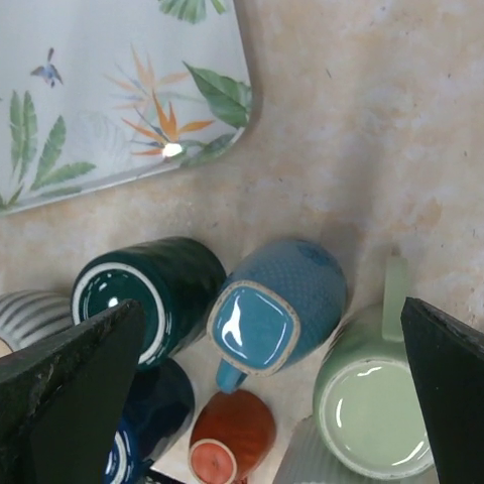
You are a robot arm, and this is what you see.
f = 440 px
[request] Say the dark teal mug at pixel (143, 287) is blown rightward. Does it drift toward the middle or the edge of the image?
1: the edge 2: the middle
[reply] 2
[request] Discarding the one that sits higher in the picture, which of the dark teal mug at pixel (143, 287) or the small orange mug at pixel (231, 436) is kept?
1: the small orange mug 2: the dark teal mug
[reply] 1
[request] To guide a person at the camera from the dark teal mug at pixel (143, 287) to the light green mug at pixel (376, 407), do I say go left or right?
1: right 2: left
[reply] 1
